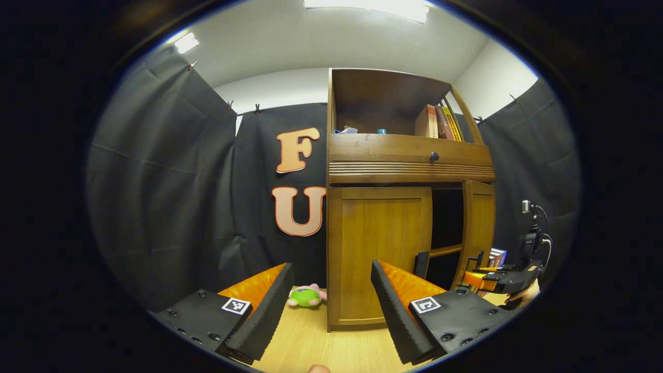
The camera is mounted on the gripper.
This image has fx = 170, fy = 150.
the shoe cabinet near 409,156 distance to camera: 0.40 meters
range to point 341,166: 0.40 meters
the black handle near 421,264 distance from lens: 0.34 meters
